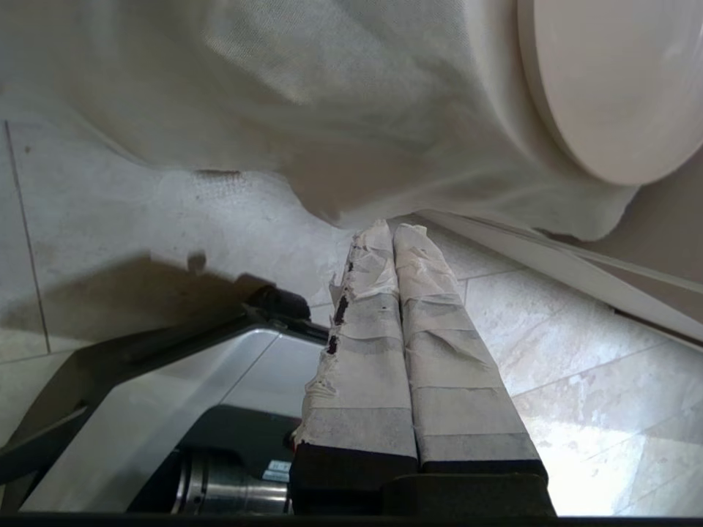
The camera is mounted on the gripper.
Q1. What distance is there between the plate seen at (637,81) and the floor seen at (615,366)? Answer in m. Number only.
A1. 1.29

Q2. Guess how far the floor seen at (615,366) is from the lens. Answer in m. Number only.
A2. 1.35

Q3. What distance is the plate seen at (637,81) from the camera at? Answer in m. Number only.
A3. 0.28

Q4. Is the point at (641,220) more distant from the camera than 0.7 m? True or false?
A4. false

